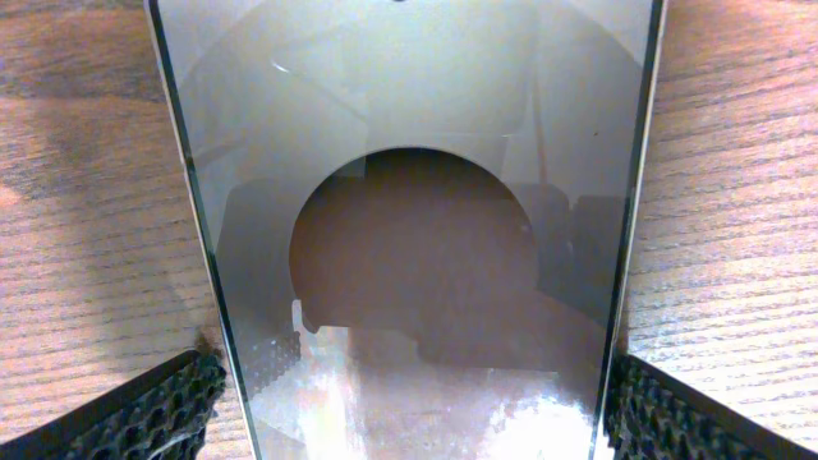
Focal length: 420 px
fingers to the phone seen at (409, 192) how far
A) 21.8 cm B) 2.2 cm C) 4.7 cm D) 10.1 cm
C

